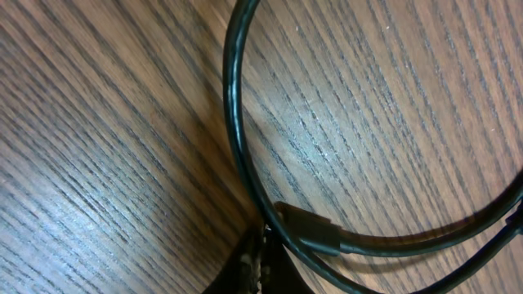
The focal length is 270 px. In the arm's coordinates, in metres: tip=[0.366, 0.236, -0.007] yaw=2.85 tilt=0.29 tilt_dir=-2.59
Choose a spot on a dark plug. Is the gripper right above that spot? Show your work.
Dark plug: at (309, 233)
Going straight down, the gripper lands at: (258, 236)
Error right in the image ≈ 0.017 m
Error up in the image ≈ 0.003 m
Image right, in the arm's axes = (cos(yaw), sin(yaw)) = (cos(2.85), sin(2.85)) = (-0.958, 0.287)
Image up, in the arm's axes = (-sin(yaw), cos(yaw)) = (-0.287, -0.958)
Move = error right × image right + error up × image up = 0.017 × (-0.958, 0.287) + 0.003 × (-0.287, -0.958) = (-0.017, 0.002) m
Goal = tip + move = (0.366, 0.236) + (-0.017, 0.002) = (0.349, 0.238) m
Length of the move = √((-0.017)² + 0.002²) = 0.017 m
Lined up (within 0.02 m)? 0.017 < 0.02, so yes
